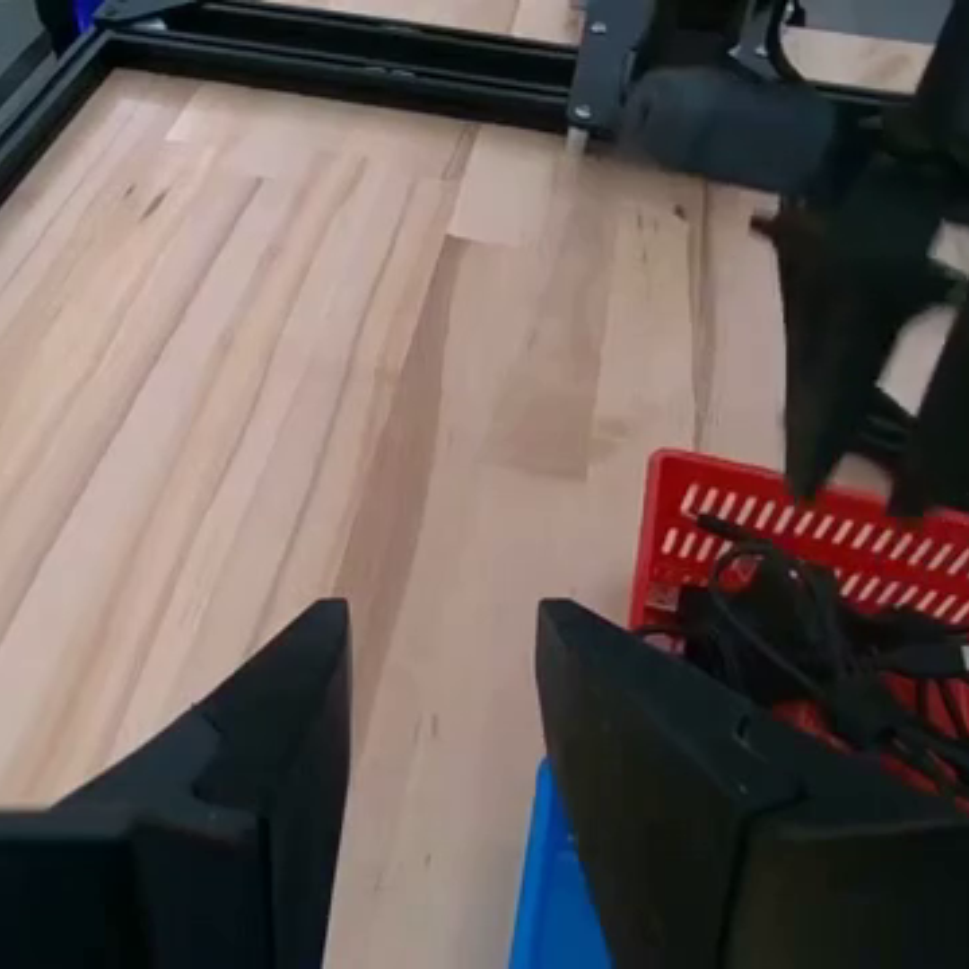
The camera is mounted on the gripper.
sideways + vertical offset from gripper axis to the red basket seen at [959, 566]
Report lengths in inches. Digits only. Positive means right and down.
[7.9, 3.0]
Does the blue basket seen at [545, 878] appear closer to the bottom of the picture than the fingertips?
yes
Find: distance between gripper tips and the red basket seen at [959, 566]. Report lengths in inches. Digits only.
11.2
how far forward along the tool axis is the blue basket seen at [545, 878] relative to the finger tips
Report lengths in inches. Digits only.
3.5
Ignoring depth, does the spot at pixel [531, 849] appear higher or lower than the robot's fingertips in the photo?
lower
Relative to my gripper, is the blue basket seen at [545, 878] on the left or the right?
right
